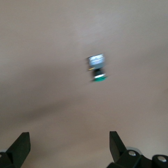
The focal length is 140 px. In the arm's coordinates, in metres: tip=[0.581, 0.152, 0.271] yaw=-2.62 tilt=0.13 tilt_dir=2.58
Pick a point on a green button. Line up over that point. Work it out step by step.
Green button: pixel (97, 67)
Spot straight below the gripper: (69, 83)
Error right in the picture: about 0.086 m
Error up in the picture: about 0.052 m
Picture right, in the arm's axes = (cos(yaw), sin(yaw)) = (cos(-2.62), sin(-2.62)) = (-0.867, -0.498)
Picture up, in the arm's axes = (-sin(yaw), cos(yaw)) = (0.498, -0.867)
Move = error right * picture right + error up * picture up = 0.086 * (-0.867, -0.498) + 0.052 * (0.498, -0.867) = (-0.049, -0.088) m
New position = tip + move = (0.581, 0.152) + (-0.049, -0.088) = (0.532, 0.064) m
Distance to move = sqrt((-0.049)^2 + (-0.088)^2) = 0.101 m
Lined up before moving (within 0.02 m)? 0.101 >= 0.02, so no
